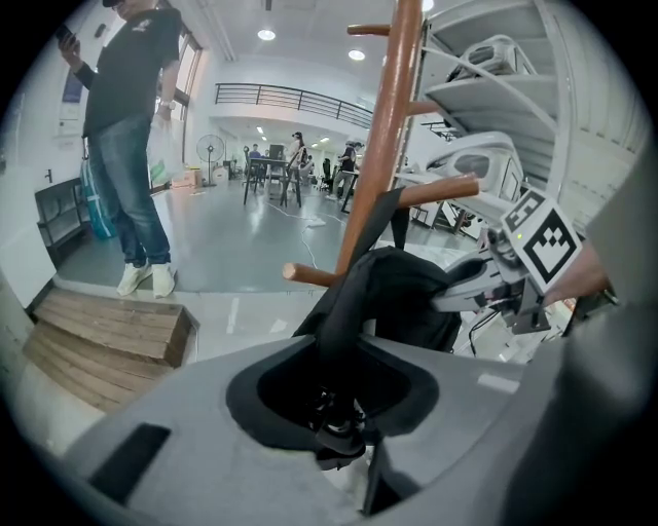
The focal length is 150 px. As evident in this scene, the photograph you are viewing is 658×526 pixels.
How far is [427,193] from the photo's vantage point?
10.6 cm

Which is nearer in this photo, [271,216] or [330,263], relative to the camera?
[330,263]

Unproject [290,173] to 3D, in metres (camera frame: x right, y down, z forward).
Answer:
(-0.695, -1.563, 2.527)

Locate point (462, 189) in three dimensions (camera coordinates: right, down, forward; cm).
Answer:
(9.3, -5.0, 8.4)

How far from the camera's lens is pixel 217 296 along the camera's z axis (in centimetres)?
73.5

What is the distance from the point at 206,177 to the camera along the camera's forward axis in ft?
11.26

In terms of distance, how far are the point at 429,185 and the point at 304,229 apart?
1.71 m

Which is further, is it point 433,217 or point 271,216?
point 433,217

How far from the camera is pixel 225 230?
4.641 feet

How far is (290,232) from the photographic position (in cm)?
160.3

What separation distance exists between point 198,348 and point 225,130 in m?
5.87

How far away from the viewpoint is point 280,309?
834 millimetres

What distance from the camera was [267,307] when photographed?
2.683 feet

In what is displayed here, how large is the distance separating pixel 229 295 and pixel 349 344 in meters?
0.89

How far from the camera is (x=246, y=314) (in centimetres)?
76.0

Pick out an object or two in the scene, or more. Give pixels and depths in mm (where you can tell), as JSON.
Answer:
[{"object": "black strap", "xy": [345, 330], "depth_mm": 96}, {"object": "person", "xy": [128, 133]}]

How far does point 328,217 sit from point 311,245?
40.96 inches

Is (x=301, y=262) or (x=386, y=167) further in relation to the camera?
(x=301, y=262)
